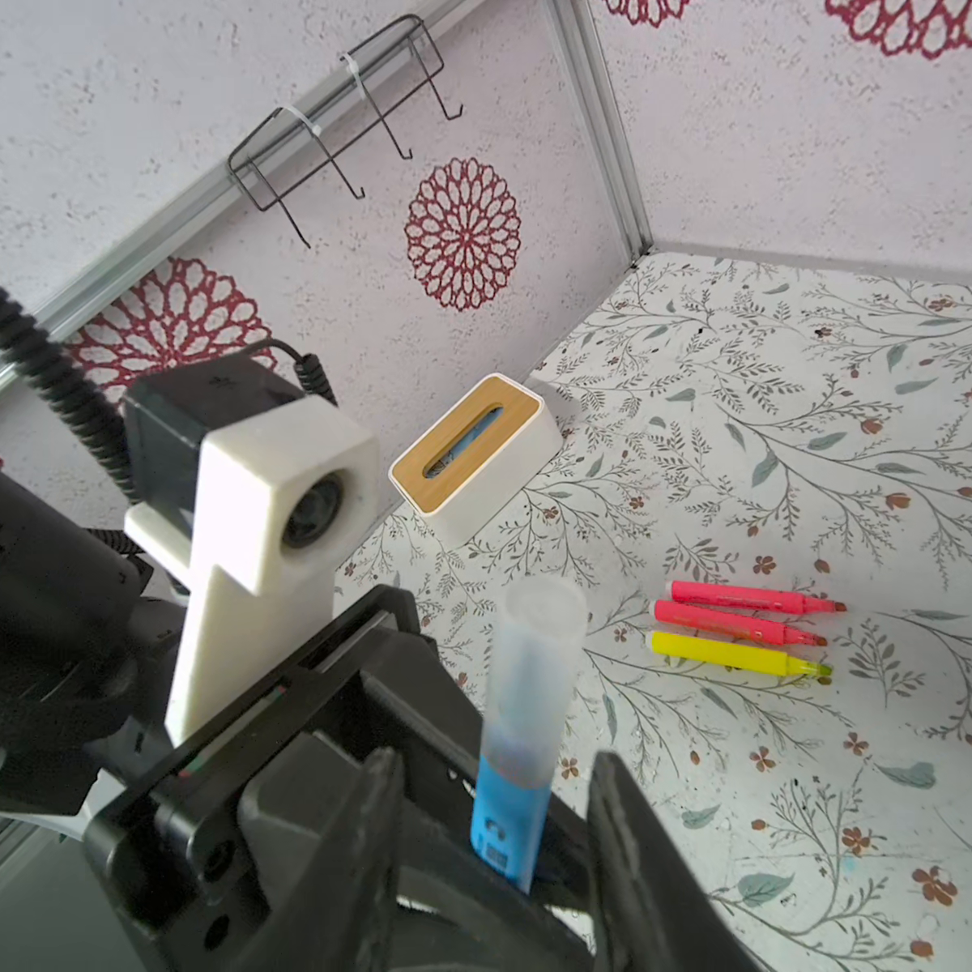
**If the capped pen at column 509, row 816 and the yellow pen at column 735, row 657 are sorted by x with reverse=False, which ends up last, the yellow pen at column 735, row 657 or the capped pen at column 509, row 816?
[a] the capped pen [b] the yellow pen**
b

**Would the yellow pen at column 735, row 657 survive a crop that discards the left half of the image?
[a] yes [b] no**
a

